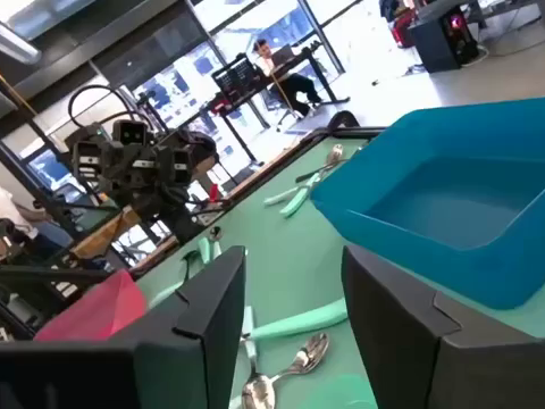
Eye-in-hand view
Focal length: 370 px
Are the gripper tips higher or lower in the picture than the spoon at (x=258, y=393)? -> higher
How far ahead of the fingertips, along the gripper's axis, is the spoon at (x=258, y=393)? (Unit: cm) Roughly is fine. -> about 14 cm
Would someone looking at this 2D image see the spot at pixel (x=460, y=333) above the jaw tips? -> no
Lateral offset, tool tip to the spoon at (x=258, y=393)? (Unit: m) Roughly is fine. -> left 0.02 m
